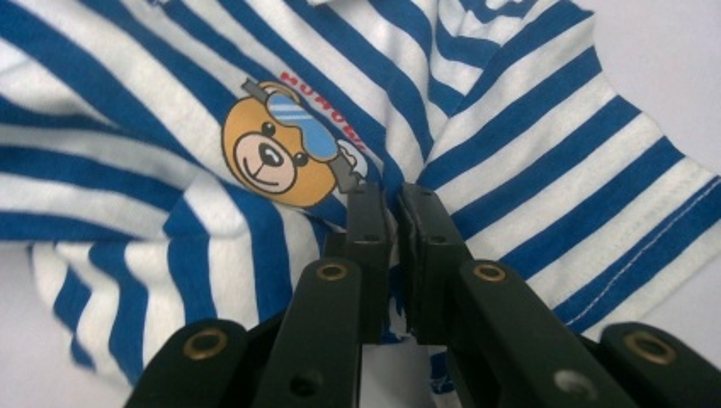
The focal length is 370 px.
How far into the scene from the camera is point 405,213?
0.088 metres

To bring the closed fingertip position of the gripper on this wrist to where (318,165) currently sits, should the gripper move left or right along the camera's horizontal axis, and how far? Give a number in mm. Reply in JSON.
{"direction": "left", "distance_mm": 20}

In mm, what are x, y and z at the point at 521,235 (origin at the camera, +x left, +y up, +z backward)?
(-42, -8, -96)

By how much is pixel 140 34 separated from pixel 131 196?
42mm

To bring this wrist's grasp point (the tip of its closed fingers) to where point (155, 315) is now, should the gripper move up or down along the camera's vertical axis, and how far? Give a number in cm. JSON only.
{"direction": "down", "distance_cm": 2.2}

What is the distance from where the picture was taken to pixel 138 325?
0.303 feet

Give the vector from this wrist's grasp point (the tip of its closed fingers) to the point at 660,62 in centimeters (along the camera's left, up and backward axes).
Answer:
(-9.4, 5.5, -1.4)

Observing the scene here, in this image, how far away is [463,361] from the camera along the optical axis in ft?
0.222

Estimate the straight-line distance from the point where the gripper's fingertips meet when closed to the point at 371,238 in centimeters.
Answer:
3.6

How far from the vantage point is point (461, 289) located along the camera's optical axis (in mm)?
66

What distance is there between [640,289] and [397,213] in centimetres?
6.4

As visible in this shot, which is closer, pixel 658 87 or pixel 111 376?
pixel 111 376

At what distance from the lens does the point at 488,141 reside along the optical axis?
101 mm

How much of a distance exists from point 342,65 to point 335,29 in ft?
0.040

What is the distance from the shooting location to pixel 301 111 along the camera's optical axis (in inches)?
3.98

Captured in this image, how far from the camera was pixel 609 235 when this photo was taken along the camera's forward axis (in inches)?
3.82

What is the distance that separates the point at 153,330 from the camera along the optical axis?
9.2 centimetres

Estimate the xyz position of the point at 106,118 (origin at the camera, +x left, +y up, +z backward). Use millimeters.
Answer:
(63, 21, -92)

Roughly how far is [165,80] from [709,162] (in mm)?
163

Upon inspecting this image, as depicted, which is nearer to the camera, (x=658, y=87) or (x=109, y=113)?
(x=109, y=113)

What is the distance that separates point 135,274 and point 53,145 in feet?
0.129

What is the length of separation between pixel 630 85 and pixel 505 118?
2.28 inches

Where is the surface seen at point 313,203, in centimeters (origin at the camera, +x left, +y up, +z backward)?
(1.2, 0.0, -9.7)

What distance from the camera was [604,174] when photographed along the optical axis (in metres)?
0.100

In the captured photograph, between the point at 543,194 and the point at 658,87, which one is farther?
the point at 658,87
